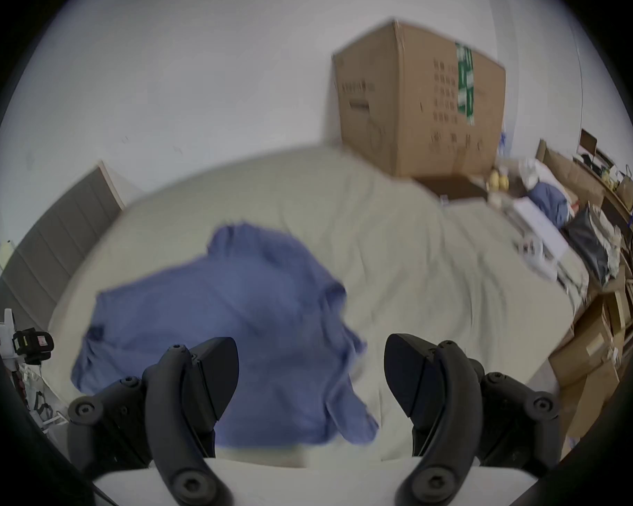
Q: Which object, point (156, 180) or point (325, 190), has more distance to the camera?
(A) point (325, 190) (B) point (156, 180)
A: B
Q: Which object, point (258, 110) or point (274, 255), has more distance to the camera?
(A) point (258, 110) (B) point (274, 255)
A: A
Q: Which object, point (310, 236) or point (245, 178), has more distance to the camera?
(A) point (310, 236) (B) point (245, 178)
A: B
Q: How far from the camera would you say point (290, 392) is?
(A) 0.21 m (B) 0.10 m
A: A
